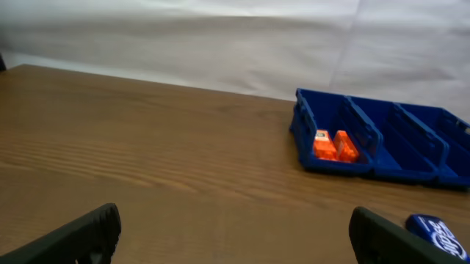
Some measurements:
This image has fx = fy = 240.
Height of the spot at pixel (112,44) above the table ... 8 centimeters
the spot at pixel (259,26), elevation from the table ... 16 centimeters
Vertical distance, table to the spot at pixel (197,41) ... 11 centimeters
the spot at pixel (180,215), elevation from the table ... 0 centimeters
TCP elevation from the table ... 16 centimeters
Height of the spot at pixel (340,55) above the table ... 13 centimeters
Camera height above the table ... 25 centimeters
